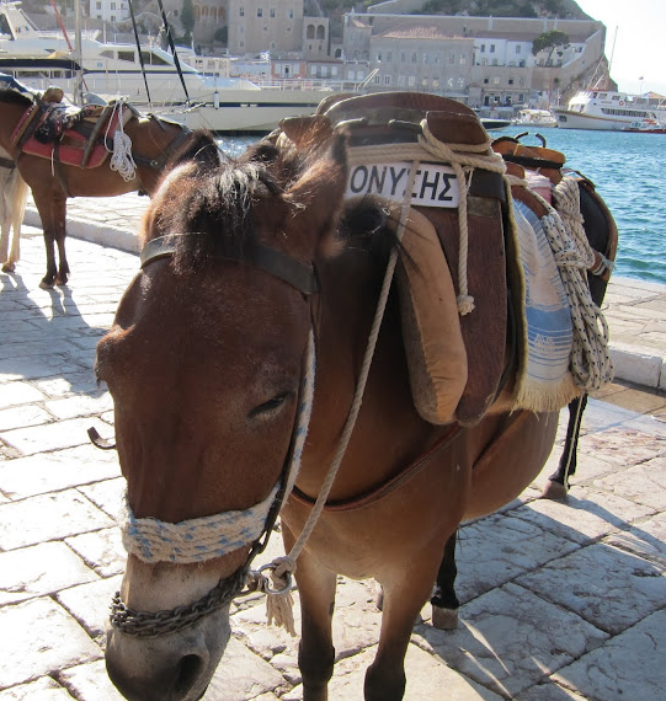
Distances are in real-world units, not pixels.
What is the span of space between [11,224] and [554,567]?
6.97 meters

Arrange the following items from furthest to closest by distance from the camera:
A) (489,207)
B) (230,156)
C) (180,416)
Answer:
(489,207), (230,156), (180,416)

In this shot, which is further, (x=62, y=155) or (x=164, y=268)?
(x=62, y=155)

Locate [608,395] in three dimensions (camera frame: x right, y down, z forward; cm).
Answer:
(203, 33, 551)

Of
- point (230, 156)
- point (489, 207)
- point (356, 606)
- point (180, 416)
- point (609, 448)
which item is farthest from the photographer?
point (609, 448)

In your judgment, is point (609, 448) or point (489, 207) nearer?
point (489, 207)

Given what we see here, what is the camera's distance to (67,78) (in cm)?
3239

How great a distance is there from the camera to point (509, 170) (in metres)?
2.79

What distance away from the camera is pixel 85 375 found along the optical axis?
546 centimetres

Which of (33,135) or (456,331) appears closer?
(456,331)

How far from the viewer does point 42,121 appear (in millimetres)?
7322

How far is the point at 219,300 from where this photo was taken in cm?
129

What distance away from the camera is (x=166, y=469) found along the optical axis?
1.27m

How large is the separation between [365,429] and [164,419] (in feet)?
2.08

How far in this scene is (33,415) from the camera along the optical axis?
4714 millimetres

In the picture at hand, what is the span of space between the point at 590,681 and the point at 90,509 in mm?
2350

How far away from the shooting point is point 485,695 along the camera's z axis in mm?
2569

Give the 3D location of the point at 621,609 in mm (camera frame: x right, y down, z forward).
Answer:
(1181, 1062, 3082)

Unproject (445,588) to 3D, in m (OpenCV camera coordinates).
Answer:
(0.44, 0.93, 2.94)

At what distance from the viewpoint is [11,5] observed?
35170mm

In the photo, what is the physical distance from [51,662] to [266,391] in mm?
1864

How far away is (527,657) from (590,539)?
1.03 meters

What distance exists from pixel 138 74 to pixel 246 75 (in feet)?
101
